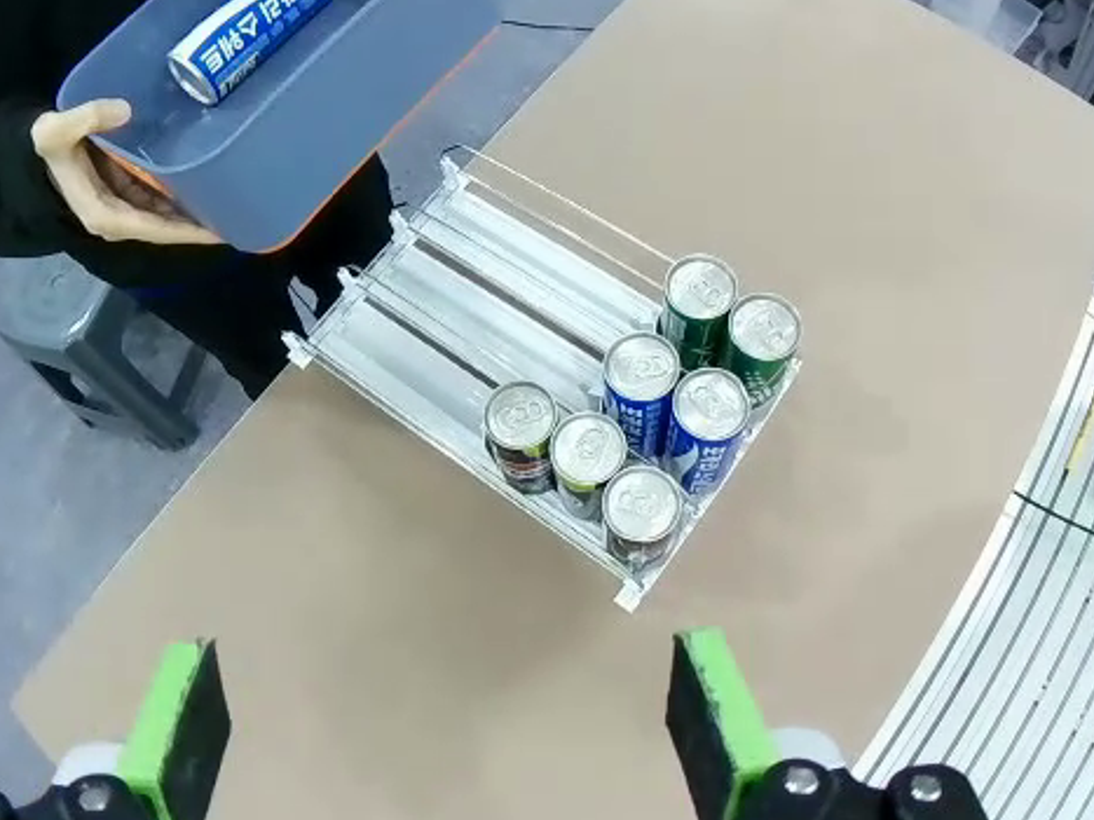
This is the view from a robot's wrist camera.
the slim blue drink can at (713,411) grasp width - 4.7 centimetres
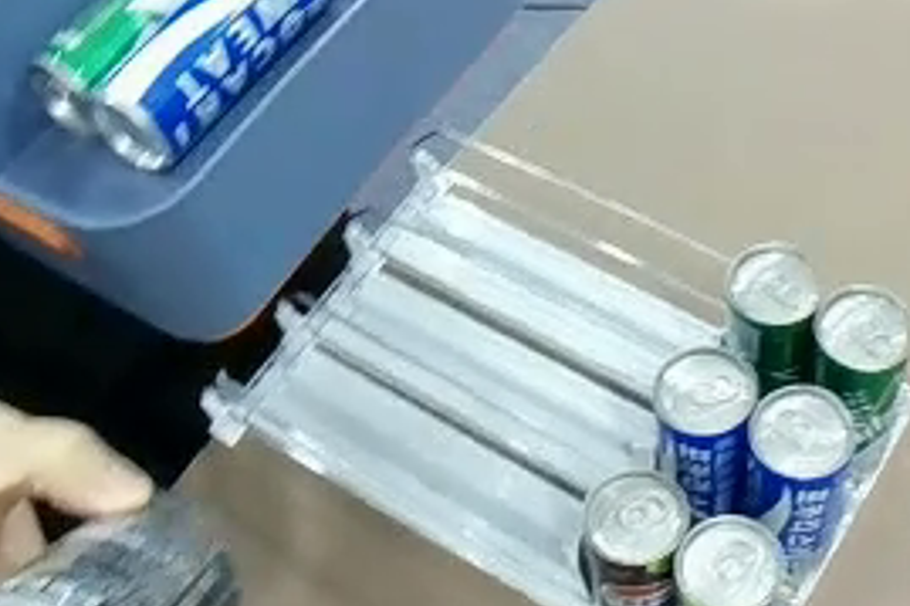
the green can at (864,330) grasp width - 4.5 centimetres
